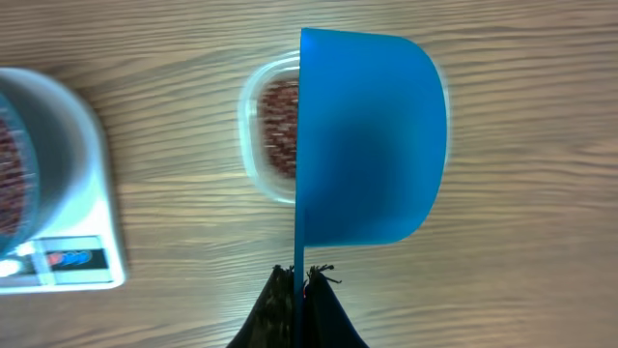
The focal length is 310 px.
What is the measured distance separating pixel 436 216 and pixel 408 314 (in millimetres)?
115

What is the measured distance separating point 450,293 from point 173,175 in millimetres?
321

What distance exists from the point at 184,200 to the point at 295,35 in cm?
19.9

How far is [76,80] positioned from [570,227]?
0.525 m

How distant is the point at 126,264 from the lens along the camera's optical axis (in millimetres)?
334

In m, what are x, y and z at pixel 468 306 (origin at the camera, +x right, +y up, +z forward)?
(0.179, -0.148, 0.342)

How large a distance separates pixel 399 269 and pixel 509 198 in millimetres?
135

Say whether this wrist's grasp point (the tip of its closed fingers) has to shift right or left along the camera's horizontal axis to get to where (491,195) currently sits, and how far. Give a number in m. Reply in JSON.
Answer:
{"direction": "right", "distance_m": 0.192}

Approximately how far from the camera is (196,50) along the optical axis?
300 mm

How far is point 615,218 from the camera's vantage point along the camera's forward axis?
0.324 meters

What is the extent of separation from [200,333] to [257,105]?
26.6cm

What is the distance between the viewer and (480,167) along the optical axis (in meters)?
0.317

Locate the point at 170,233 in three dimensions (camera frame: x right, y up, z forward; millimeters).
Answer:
(-143, -64, 330)

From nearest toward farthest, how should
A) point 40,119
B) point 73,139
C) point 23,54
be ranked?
1. point 40,119
2. point 73,139
3. point 23,54

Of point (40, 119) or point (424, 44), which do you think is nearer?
point (40, 119)

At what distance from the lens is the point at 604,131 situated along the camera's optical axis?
31.1cm

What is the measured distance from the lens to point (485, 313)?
1.125 feet

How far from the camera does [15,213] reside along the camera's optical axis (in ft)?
0.882

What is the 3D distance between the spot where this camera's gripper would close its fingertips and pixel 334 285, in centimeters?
26.1

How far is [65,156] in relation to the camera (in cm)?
25.9

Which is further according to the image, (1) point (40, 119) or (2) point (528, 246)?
(2) point (528, 246)

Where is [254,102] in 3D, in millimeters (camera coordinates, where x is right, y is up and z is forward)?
(-40, 53, 240)

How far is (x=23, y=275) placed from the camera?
32.0 centimetres

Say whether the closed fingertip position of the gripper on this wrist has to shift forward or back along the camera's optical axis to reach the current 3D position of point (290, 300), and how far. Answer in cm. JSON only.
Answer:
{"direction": "back", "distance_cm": 2.3}

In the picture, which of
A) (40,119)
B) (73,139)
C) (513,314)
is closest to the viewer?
(40,119)

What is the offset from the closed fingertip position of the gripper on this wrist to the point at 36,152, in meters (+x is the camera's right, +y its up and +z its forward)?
(-0.190, 0.049, 0.123)
